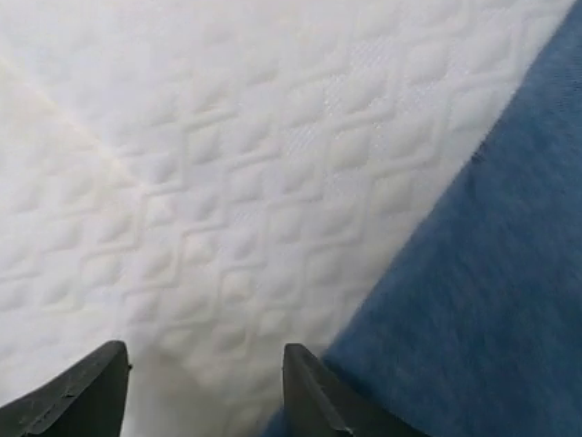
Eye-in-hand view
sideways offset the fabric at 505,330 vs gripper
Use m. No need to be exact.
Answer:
Right 0.08 metres.
